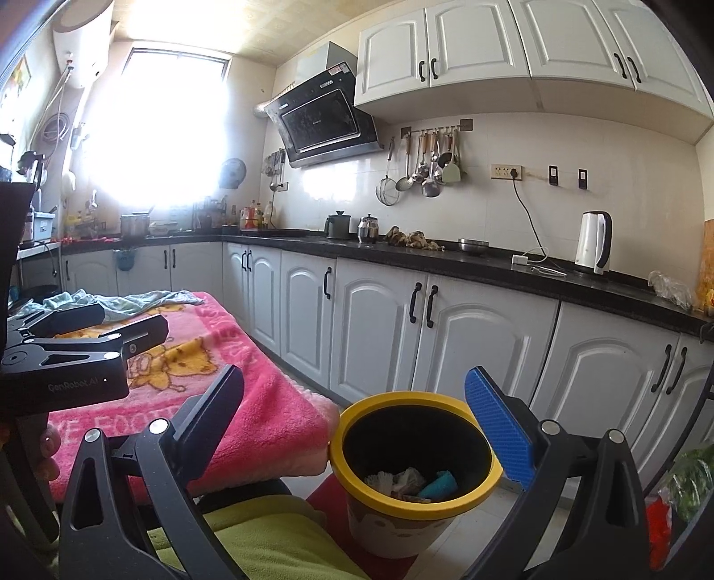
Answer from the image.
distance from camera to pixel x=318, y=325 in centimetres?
119 cm
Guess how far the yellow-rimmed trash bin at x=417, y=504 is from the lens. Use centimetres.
24 cm
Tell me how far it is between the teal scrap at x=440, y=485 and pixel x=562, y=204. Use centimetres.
116 cm
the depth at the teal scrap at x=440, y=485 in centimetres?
41 cm
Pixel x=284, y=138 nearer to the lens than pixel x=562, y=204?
no
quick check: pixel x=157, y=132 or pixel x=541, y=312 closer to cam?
pixel x=541, y=312
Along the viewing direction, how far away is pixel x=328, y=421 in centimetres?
34 cm
